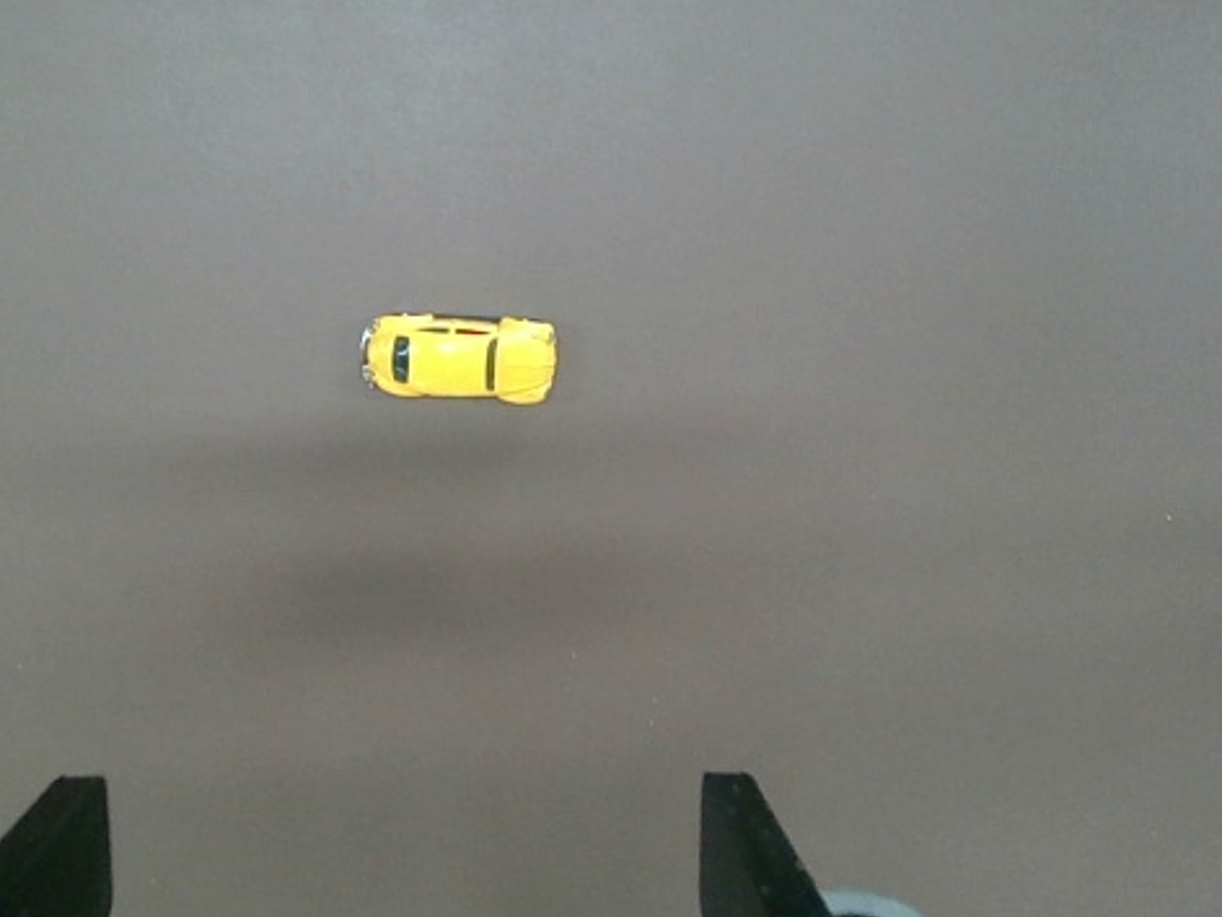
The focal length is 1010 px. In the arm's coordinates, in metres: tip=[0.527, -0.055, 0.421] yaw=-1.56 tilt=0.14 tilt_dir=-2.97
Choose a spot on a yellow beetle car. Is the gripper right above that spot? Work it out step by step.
Yellow beetle car: at (415, 353)
Going straight down, the gripper lands at: (434, 357)
Offset right in the picture: about -0.011 m
Offset up in the picture: about 0.003 m
Picture right, in the arm's axes = (cos(yaw), sin(yaw)) = (cos(-1.56), sin(-1.56)) = (0.011, -1.000)
Picture up, in the arm's axes = (-sin(yaw), cos(yaw)) = (1.000, 0.011)
Move = offset right * picture right + offset up * picture up = -0.011 * (0.011, -1.000) + 0.003 * (1.000, 0.011) = (0.003, 0.011) m
Goal = tip + move = (0.527, -0.055) + (0.003, 0.011) = (0.530, -0.044) m
Length of the move = sqrt(0.003^2 + 0.011^2) = 0.011 m
Lined up (within 0.02 m)? 0.011 < 0.02, so yes
